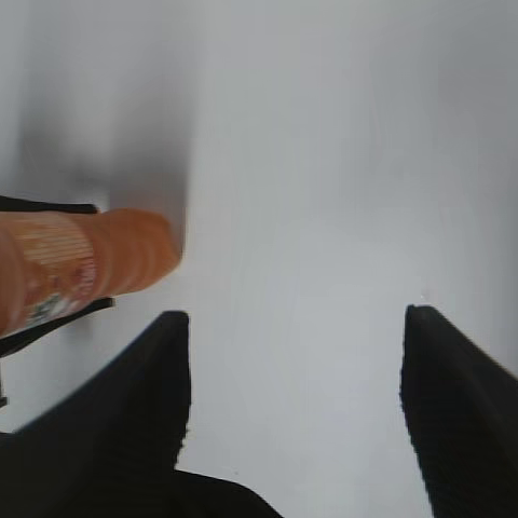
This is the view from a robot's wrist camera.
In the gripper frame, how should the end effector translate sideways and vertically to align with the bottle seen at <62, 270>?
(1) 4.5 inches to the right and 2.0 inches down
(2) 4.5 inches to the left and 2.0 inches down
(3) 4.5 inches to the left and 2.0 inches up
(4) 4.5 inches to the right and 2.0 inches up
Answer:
2
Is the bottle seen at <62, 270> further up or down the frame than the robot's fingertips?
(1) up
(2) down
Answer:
1
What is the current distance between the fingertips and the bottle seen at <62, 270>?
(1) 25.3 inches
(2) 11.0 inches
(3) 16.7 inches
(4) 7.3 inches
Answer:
4
